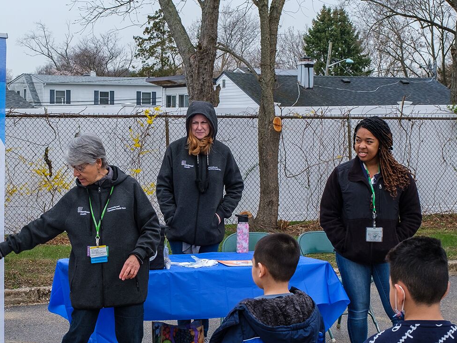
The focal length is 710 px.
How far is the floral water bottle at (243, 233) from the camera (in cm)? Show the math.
Edges: (242, 214), (242, 252)
Physical size: about 33.4 cm
Size in the image = 252 - 214 = 38 px
Distance from the camera = focal length * physical size / size in the image = 710 * 33.4 / 38 = 624.1 cm
